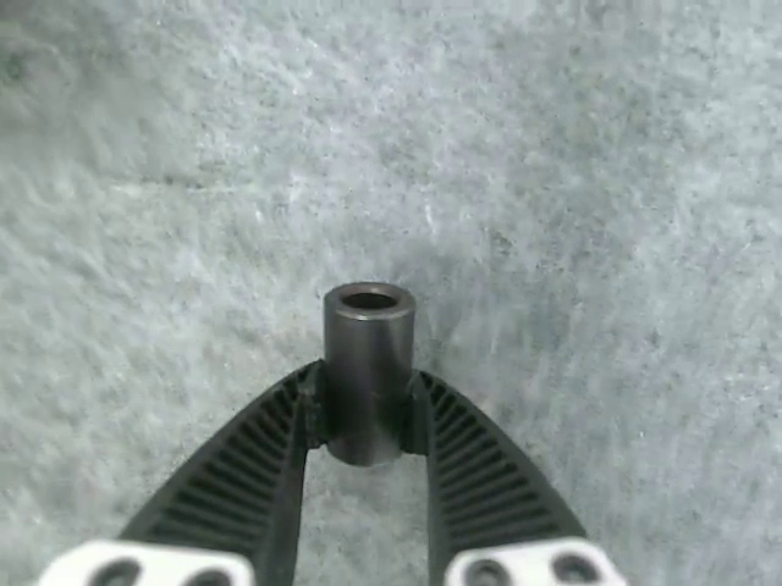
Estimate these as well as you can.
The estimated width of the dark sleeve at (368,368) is 1.9 cm.
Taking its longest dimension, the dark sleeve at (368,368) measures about 4.1 cm.
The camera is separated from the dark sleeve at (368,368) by 11.4 cm.
